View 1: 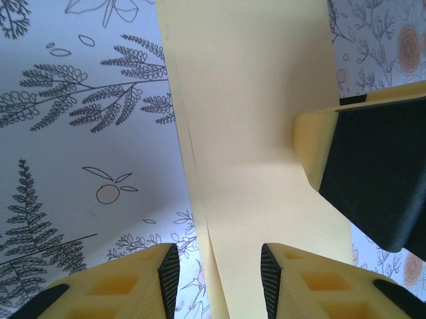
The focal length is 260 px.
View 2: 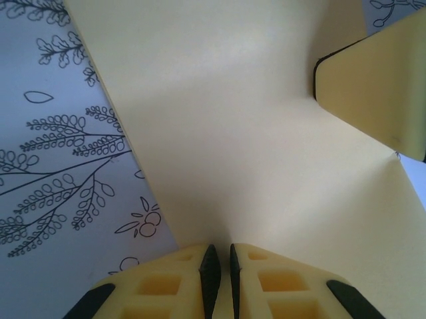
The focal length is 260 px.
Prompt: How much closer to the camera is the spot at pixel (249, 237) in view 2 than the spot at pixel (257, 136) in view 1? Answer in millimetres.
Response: 43 mm

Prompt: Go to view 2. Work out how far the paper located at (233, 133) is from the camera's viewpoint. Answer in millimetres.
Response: approximately 90 mm

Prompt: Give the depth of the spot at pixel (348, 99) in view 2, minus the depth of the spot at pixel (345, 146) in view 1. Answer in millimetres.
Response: -22 mm

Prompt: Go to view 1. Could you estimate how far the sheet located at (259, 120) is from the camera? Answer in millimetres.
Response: approximately 139 mm

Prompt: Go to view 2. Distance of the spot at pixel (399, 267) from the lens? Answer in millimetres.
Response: approximately 117 mm

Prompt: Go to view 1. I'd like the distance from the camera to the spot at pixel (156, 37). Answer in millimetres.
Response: approximately 107 mm

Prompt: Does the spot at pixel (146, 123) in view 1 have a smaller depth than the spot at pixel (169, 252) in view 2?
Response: no

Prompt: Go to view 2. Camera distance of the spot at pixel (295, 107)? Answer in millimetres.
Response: approximately 95 mm

